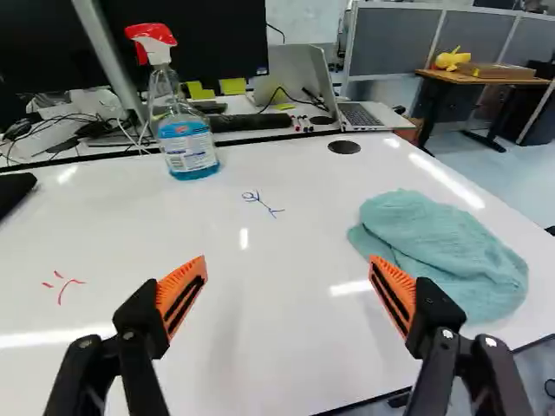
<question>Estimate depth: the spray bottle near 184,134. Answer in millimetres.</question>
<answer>407 millimetres</answer>
